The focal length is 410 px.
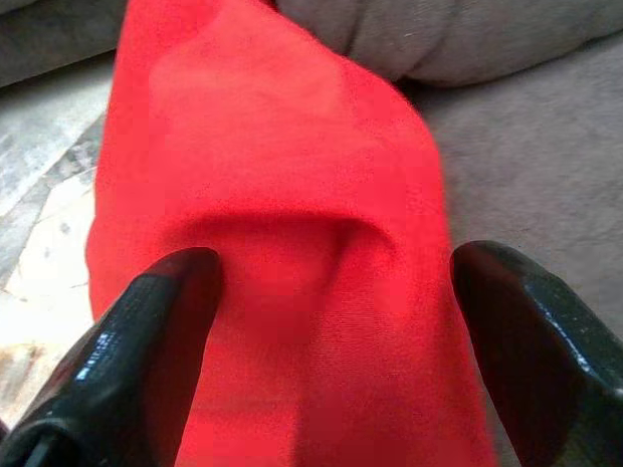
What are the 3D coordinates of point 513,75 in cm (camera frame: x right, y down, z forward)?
(7.1, -5.5, 14.1)

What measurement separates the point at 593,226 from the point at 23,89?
3.693 feet

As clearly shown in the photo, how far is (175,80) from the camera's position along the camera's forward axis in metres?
0.13

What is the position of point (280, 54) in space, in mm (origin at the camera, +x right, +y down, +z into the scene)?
(-10, -58, 129)

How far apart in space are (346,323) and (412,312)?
1.6cm

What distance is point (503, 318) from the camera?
7.8cm

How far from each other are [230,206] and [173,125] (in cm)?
4.1

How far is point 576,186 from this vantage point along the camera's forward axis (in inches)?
4.73

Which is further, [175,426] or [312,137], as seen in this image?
[312,137]

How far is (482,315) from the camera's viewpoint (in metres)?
0.09

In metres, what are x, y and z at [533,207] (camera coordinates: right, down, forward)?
(0.065, -0.008, 0.119)

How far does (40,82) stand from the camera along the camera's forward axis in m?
0.90

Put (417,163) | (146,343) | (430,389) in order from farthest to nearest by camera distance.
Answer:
(417,163) → (430,389) → (146,343)

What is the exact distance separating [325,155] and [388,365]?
0.173 ft

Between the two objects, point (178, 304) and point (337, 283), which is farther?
point (337, 283)

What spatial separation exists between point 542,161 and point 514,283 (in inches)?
2.72

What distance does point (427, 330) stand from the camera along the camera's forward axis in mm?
93

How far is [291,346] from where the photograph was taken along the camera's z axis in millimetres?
108

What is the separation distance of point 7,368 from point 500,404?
75.7 centimetres

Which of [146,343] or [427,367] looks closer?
[146,343]

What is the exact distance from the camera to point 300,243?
0.10 meters

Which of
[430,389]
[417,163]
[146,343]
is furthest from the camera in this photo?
[417,163]

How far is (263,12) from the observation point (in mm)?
136
